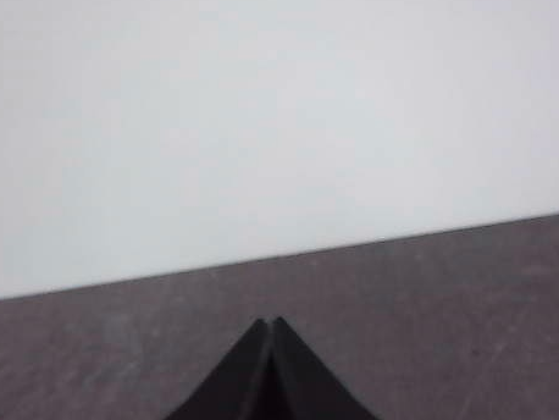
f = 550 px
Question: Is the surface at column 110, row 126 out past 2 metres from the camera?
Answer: No

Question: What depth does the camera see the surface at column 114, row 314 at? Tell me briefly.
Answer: About 0.694 metres.

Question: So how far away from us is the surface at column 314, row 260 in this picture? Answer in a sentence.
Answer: The depth is 0.745 metres.

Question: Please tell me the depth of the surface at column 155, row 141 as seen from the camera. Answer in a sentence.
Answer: The surface at column 155, row 141 sits about 0.716 metres away.

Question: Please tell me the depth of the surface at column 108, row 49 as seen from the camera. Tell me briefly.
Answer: Maybe 0.677 metres.

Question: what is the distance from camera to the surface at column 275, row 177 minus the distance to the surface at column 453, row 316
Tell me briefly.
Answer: 0.168 metres behind.

